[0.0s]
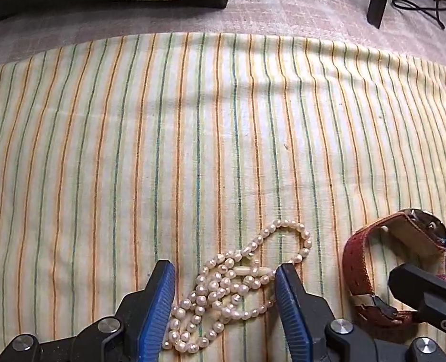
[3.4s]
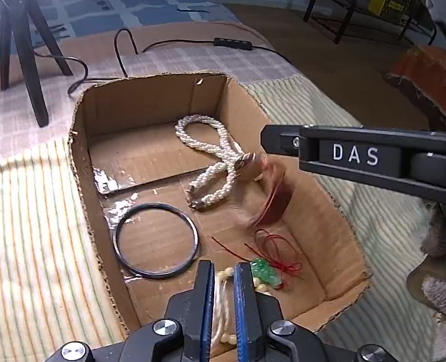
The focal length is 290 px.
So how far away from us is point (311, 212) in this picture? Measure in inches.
9.7 in.
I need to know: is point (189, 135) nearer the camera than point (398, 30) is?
Yes.
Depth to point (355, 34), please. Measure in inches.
72.5 in.
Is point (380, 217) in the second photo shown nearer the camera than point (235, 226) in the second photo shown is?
No.
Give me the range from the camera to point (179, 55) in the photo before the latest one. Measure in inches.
6.1 in.
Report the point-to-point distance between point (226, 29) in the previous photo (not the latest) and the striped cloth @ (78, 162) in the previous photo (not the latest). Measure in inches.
4.8 in.
